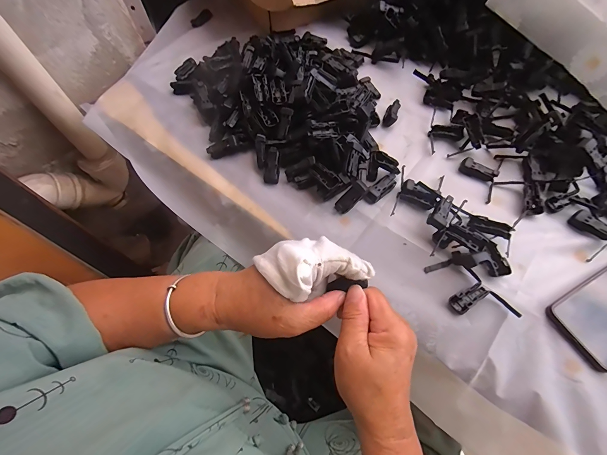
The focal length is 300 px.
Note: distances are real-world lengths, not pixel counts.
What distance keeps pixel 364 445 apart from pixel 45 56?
70.0cm

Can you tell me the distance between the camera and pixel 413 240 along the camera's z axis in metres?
0.39

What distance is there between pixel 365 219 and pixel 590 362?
28.0 cm

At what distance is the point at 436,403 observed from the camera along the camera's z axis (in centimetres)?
33.0

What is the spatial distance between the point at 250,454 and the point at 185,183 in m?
0.36

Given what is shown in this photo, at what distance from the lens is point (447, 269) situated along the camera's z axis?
37.3 cm

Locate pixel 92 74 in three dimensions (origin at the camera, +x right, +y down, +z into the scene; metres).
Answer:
(-0.397, -0.288, 0.571)

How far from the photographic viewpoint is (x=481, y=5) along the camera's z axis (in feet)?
1.57

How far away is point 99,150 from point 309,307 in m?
0.60

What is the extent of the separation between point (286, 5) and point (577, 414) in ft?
2.18

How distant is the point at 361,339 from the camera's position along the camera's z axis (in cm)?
24.1

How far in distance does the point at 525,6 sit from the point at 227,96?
1.474ft

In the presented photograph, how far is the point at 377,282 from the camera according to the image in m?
0.36

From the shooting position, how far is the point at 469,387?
0.32 metres

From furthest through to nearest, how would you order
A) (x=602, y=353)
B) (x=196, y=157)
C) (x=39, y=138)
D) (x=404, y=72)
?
(x=39, y=138) > (x=404, y=72) > (x=196, y=157) > (x=602, y=353)

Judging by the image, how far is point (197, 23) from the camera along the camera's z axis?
1.987 feet

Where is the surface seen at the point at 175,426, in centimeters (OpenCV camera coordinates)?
(-9.2, 14.2, 21.8)

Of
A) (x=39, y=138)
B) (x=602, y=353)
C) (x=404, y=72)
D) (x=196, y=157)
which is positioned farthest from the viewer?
(x=39, y=138)

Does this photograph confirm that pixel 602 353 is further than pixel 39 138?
No

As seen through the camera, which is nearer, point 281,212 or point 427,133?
point 281,212

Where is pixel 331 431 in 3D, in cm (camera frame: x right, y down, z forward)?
(4.1, 29.8, 44.5)

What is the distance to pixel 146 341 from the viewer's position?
28.0 centimetres

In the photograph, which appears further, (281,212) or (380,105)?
(380,105)
